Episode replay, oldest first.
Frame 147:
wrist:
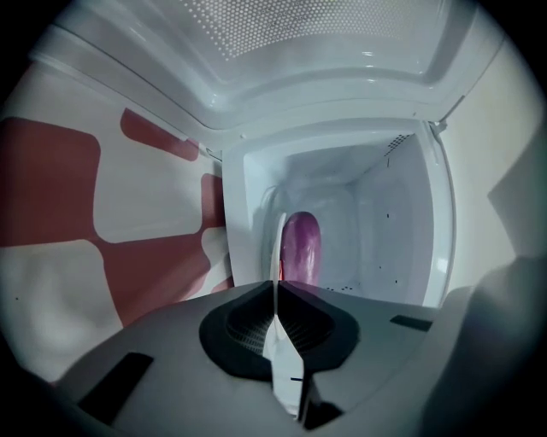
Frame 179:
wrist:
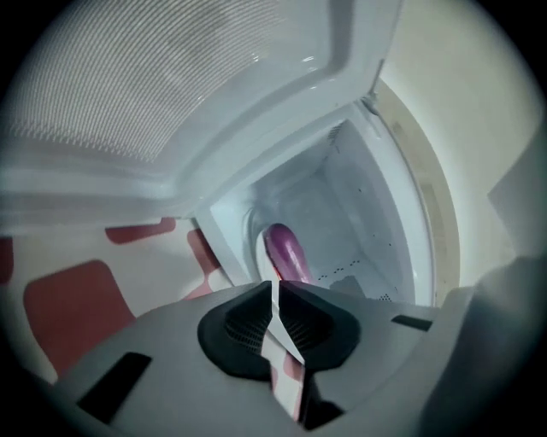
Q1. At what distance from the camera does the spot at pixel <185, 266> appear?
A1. 0.127 m

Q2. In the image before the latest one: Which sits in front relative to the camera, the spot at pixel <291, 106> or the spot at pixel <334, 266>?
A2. The spot at pixel <291, 106>

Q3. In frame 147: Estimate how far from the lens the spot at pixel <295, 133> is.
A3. 0.104 m

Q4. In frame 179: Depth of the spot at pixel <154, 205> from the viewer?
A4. 0.094 m

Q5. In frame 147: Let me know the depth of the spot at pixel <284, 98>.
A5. 0.071 m

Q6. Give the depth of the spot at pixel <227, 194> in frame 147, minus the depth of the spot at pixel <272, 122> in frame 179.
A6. 0.046 m

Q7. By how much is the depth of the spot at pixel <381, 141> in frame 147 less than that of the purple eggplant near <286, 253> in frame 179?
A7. 0.069 m

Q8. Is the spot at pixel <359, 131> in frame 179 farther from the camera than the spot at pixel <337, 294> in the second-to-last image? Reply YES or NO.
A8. YES

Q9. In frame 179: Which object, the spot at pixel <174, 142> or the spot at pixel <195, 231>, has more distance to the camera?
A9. The spot at pixel <195, 231>

